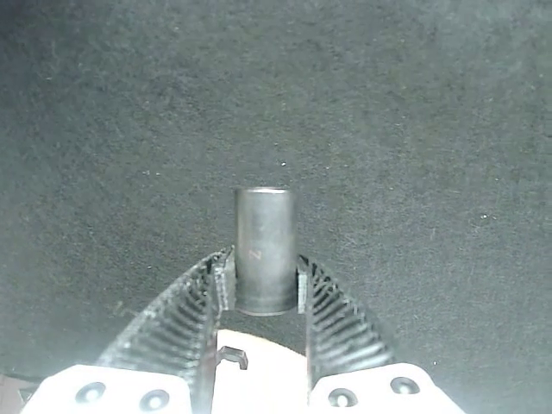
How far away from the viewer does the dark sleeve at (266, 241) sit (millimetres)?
117 millimetres.

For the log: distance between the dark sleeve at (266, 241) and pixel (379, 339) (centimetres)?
4.3 centimetres.

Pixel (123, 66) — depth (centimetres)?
18.5 centimetres.

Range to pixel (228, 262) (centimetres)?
12.2 centimetres.

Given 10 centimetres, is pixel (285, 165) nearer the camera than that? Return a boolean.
False

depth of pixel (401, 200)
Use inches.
7.9 inches.

